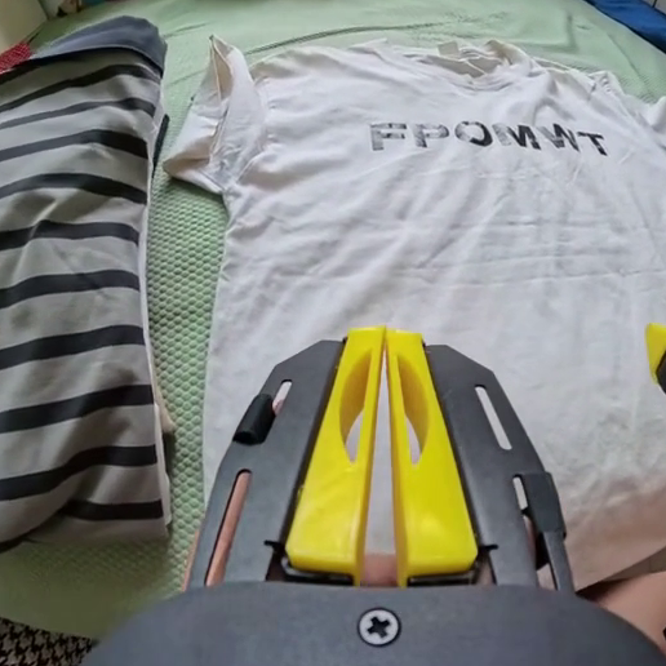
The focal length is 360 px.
nearer to lens (the spot at pixel x=409, y=93 / the spot at pixel x=80, y=333) = the spot at pixel x=80, y=333
the spot at pixel x=173, y=491 compared to the spot at pixel x=416, y=31, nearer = the spot at pixel x=173, y=491
farthest of the spot at pixel x=426, y=90 and the spot at pixel x=664, y=216 = the spot at pixel x=426, y=90
the spot at pixel x=284, y=471 camera range = 7.6 centimetres
the spot at pixel x=80, y=333 distance from the spot at pixel x=409, y=93 = 41.0 centimetres
